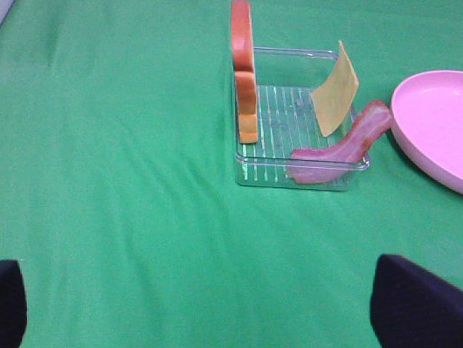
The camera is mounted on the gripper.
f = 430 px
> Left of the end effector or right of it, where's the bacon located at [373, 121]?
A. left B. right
B
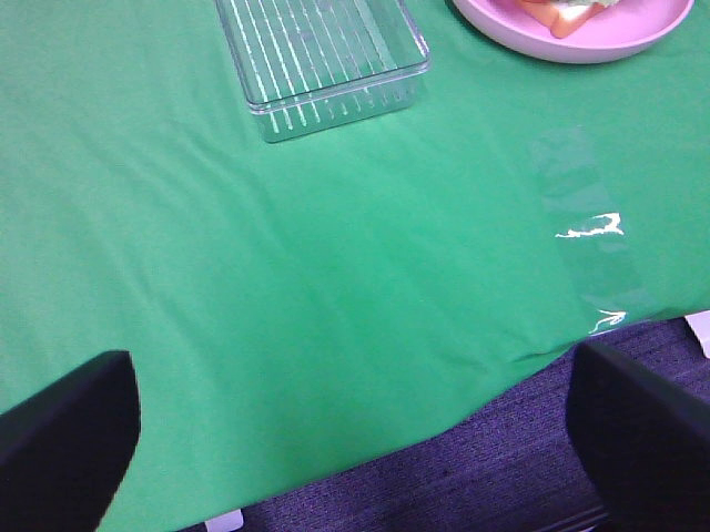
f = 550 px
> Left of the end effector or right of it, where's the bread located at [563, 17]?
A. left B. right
B
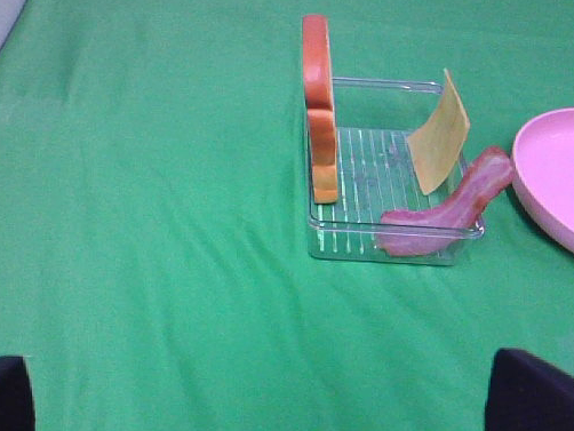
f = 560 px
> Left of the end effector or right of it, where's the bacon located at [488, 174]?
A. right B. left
A
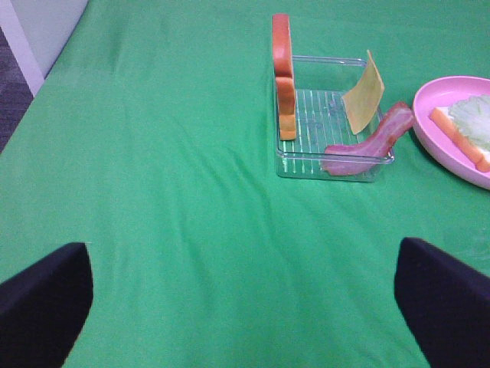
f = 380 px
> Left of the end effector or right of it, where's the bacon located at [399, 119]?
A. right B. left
A
